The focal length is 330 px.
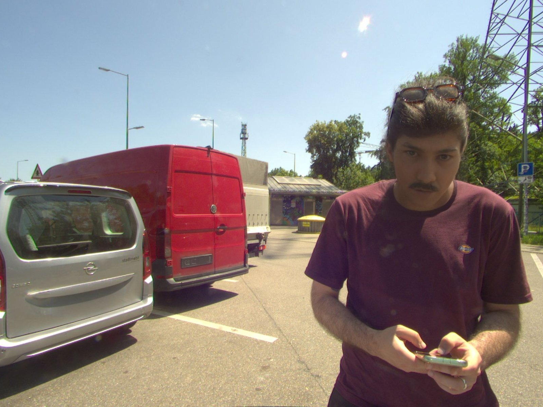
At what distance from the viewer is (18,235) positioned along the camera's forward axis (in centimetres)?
278

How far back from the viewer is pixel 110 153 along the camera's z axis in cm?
586

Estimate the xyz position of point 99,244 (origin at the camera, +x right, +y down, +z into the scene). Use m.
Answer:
(-1.81, 0.39, 3.27)

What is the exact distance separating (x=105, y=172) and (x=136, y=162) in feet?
3.06

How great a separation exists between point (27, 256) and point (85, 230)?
0.53 m

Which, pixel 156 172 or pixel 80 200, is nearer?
pixel 80 200

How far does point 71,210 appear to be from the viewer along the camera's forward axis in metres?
3.18

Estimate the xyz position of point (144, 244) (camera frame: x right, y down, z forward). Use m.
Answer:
(-1.64, 0.48, 3.96)

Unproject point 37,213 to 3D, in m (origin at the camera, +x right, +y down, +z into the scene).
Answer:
(-2.34, 0.09, 3.13)

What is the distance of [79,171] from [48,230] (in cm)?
400

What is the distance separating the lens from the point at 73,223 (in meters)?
3.12

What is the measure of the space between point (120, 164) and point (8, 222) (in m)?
2.98

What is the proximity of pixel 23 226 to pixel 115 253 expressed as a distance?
86 cm

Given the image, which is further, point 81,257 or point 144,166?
point 144,166

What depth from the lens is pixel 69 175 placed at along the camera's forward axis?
21.8 ft

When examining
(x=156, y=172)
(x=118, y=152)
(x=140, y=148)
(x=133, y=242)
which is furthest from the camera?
(x=118, y=152)

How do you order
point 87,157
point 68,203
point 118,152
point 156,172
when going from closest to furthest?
1. point 68,203
2. point 156,172
3. point 118,152
4. point 87,157

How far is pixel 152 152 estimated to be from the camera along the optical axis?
5.15m

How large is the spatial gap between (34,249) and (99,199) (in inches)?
29.9

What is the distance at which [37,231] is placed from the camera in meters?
3.19

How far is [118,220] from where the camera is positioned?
3.64 m

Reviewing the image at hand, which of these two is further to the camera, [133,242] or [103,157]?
[103,157]

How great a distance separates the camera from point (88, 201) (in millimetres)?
3402
